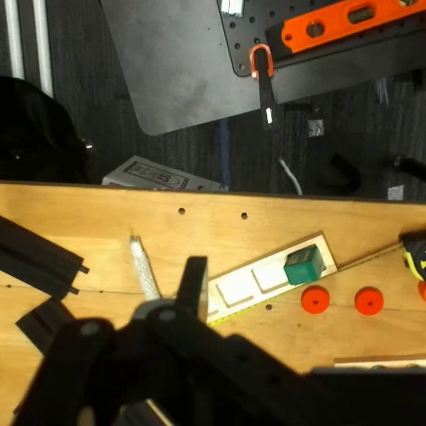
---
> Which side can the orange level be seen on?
right
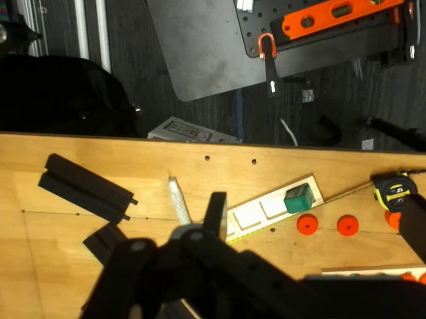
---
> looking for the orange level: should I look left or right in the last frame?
right
